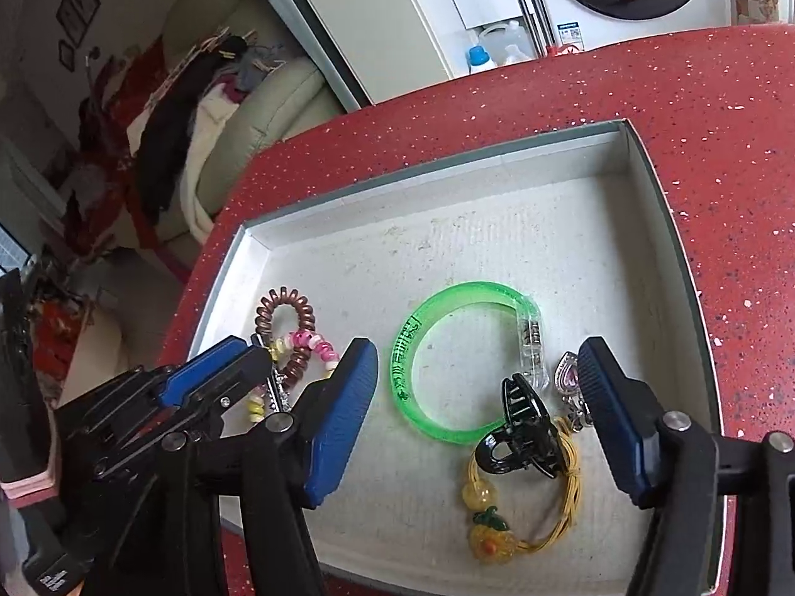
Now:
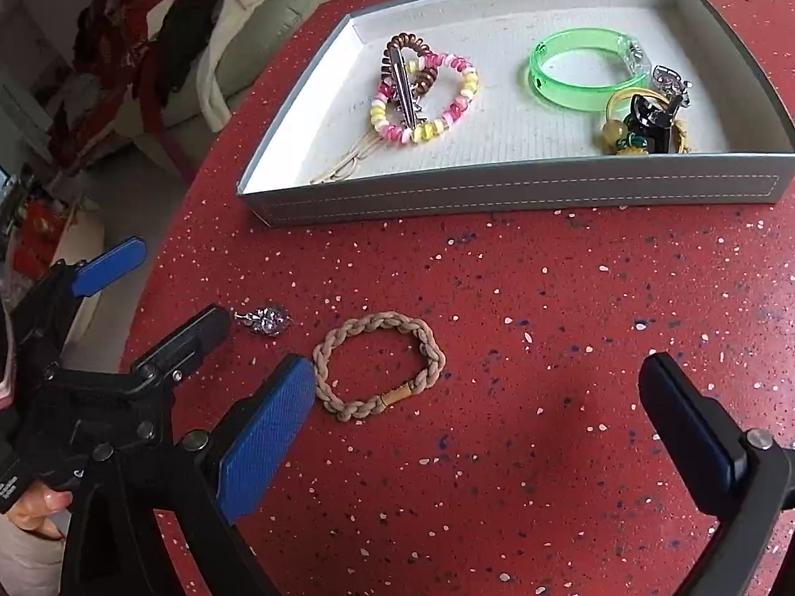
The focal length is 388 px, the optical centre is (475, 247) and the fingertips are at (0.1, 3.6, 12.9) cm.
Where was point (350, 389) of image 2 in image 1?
out of view
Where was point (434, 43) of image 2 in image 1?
[314, 287]
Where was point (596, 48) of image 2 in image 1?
[490, 303]
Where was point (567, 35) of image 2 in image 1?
[450, 291]
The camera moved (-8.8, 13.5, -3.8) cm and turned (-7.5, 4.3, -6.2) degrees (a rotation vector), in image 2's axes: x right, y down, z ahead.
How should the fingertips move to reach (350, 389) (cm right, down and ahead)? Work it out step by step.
Same point in image 1: out of view, so can't triangulate
Depth by eye ≈ 15.5 cm
Right of the camera ≈ -5.4 cm
Down from the camera ≈ 6.2 cm
Offset = (right, down, depth) − fingertips = (-5.4, 6.2, 15.5) − (0.1, 3.6, 12.9) = (-5.5, 2.6, 2.6) cm
Between the fingers? no
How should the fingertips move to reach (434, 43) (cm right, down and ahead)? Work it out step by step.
Same point in image 1: (314, 287)
Lens distortion: too large to triangulate
Depth by eye ≈ 27.6 cm
Right of the camera ≈ -3.2 cm
Down from the camera ≈ -16.2 cm
Offset = (right, down, depth) − fingertips = (-3.2, -16.2, 27.6) − (0.1, 3.6, 12.9) = (-3.3, -19.8, 14.7) cm
Between the fingers? no
